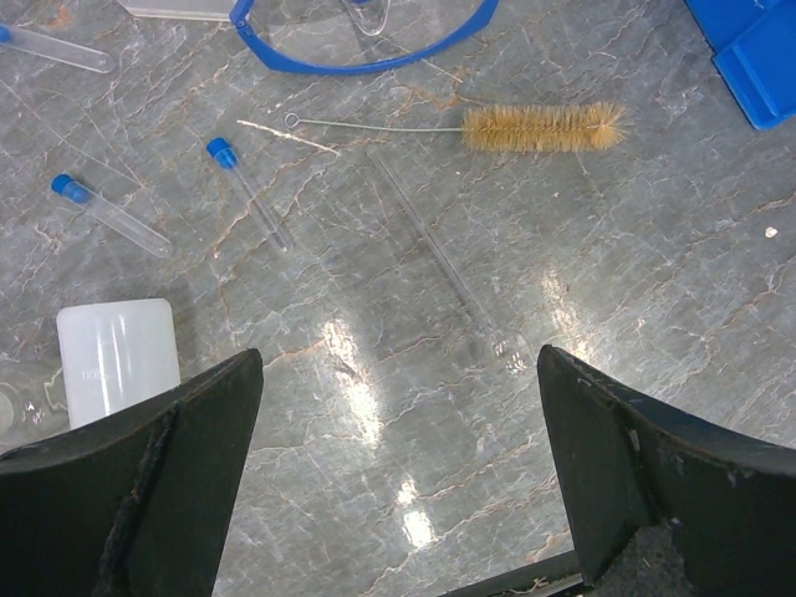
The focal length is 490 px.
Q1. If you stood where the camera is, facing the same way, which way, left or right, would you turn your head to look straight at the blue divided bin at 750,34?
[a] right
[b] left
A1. [a]

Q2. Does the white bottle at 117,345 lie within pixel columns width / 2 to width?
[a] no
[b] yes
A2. [a]

